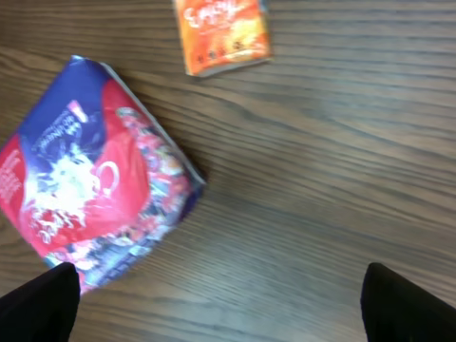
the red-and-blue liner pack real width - 0.125 metres
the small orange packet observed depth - 0.188 metres
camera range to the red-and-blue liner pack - 0.194 metres
